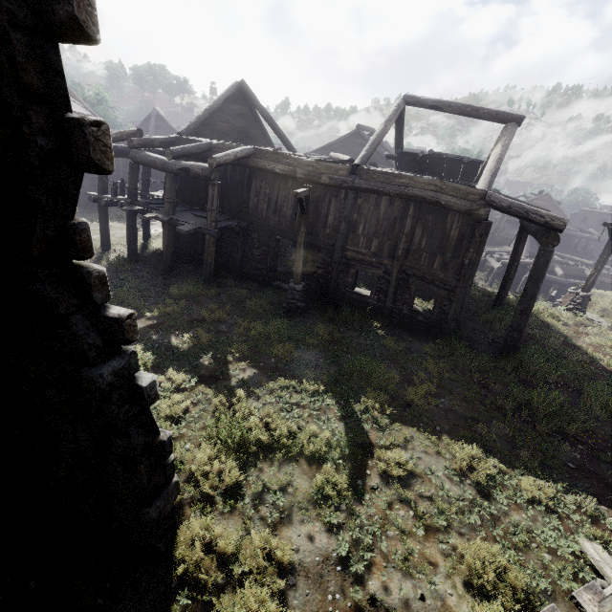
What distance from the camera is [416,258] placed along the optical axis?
451 inches

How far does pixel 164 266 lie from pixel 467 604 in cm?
1450

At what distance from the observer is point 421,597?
4.56 metres

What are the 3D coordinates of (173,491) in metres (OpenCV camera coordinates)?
(-1.78, 2.48, 4.10)

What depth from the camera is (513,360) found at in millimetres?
10961

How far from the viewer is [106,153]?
7.99ft

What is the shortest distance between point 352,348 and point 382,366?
1.34 metres

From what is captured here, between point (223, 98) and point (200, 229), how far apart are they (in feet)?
28.9

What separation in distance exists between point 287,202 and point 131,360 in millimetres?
11027

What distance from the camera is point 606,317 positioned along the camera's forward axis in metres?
16.6

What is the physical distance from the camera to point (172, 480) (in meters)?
4.11

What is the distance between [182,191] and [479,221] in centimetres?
1334

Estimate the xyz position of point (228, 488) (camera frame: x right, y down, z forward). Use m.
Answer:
(-1.43, 3.34, 5.61)

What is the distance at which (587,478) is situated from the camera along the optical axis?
22.3 ft

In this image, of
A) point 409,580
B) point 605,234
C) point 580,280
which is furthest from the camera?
point 605,234

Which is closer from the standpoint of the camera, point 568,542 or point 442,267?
point 568,542

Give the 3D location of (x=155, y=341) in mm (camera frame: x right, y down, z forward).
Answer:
(-4683, 1115, 9516)

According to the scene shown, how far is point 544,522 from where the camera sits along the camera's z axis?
228 inches

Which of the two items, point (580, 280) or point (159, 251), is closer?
point (159, 251)

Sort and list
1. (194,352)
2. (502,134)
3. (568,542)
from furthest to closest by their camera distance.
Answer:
(502,134)
(194,352)
(568,542)

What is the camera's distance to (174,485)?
410cm

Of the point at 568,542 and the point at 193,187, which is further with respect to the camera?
the point at 193,187

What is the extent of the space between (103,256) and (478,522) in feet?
56.5
